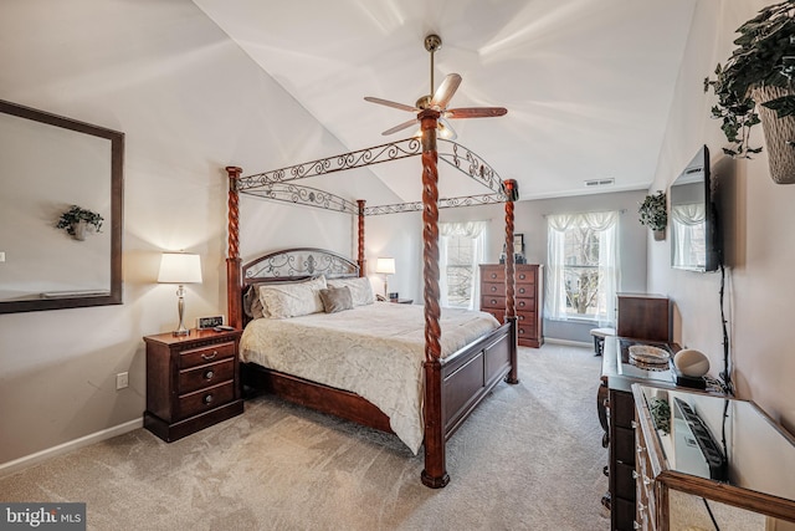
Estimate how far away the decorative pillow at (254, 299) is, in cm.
374.2
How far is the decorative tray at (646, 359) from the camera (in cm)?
217.8
